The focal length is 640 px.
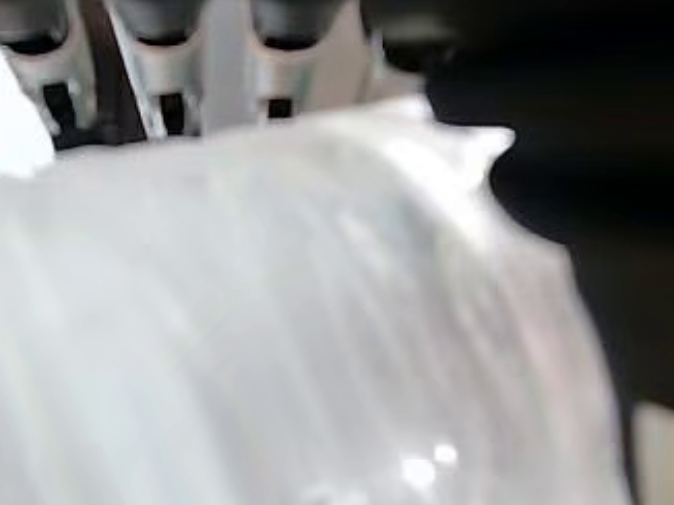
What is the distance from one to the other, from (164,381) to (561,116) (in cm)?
5.8

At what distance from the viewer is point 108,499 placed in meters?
0.08

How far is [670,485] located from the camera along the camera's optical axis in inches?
3.33

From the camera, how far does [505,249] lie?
0.366ft

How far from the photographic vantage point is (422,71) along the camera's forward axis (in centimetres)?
7.7

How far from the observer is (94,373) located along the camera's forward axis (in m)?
0.09

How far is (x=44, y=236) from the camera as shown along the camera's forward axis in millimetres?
93

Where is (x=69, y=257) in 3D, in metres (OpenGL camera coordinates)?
(-0.039, 0.000, -0.093)

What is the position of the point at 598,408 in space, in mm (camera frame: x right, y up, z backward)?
(42, -26, -108)

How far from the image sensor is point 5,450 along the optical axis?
81 millimetres

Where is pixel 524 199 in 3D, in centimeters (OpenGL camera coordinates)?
(1.8, 0.5, -7.1)

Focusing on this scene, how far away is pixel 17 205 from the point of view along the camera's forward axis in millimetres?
95

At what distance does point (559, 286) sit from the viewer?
0.362ft
